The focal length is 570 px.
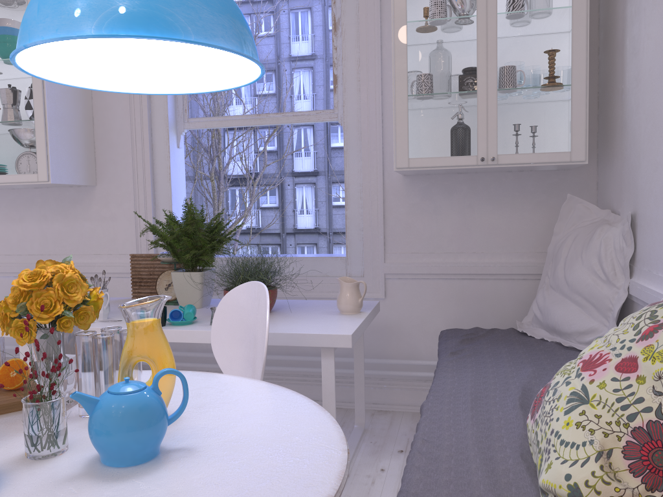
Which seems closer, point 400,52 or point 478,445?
point 478,445

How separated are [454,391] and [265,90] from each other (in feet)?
6.93

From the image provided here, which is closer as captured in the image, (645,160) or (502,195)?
(645,160)

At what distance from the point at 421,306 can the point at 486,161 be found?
2.87 ft

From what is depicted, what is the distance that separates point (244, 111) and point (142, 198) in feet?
2.55

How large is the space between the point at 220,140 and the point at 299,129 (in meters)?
1.80

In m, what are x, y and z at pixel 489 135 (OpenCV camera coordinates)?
(0.69, -0.49, 2.50)

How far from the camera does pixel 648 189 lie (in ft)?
6.67

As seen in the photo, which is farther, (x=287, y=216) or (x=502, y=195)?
(x=287, y=216)

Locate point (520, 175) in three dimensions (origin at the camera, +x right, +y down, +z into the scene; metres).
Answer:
(0.94, -0.37, 2.86)

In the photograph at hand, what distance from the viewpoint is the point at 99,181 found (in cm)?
338

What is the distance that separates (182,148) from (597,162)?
2.30 meters

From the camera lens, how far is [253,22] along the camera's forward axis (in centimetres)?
325

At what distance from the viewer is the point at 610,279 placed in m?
2.26

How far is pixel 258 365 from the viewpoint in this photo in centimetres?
183

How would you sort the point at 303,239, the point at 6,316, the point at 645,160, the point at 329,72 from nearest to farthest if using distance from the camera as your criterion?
the point at 6,316 → the point at 645,160 → the point at 329,72 → the point at 303,239

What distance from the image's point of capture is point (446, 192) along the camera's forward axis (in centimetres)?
295

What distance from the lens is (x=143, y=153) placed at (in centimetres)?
330

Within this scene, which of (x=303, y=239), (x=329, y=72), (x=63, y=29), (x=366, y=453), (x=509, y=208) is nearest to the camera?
(x=63, y=29)

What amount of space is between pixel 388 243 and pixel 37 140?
6.26 feet

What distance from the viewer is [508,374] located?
78.4 inches

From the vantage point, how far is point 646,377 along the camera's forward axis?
0.99 m

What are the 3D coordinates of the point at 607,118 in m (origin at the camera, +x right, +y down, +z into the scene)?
(1.25, -0.59, 2.59)
